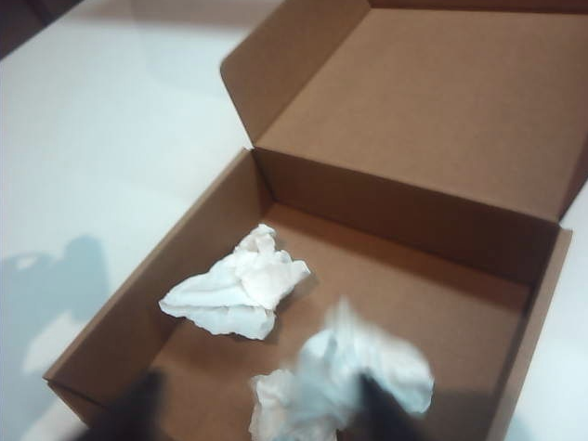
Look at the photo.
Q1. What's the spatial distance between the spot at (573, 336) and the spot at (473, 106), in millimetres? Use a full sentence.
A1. In the real scene, the spot at (573, 336) and the spot at (473, 106) are separated by 142 millimeters, point to point.

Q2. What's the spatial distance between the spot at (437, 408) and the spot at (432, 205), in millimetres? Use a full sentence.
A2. In the real scene, the spot at (437, 408) and the spot at (432, 205) are separated by 107 millimeters, point to point.

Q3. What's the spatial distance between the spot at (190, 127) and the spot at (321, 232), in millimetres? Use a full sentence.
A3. In the real scene, the spot at (190, 127) and the spot at (321, 232) are separated by 213 millimeters, point to point.

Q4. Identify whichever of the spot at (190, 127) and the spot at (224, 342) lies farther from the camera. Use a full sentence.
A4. Checking the spot at (190, 127) against the spot at (224, 342), the farther from the camera turns out to be the spot at (190, 127).

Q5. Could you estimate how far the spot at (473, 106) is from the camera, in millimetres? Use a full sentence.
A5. In camera coordinates, the spot at (473, 106) has a depth of 260 millimeters.

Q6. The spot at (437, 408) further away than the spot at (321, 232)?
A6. No

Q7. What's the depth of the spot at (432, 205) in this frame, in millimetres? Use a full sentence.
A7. Seen from the camera, the spot at (432, 205) lies at a depth of 238 millimeters.

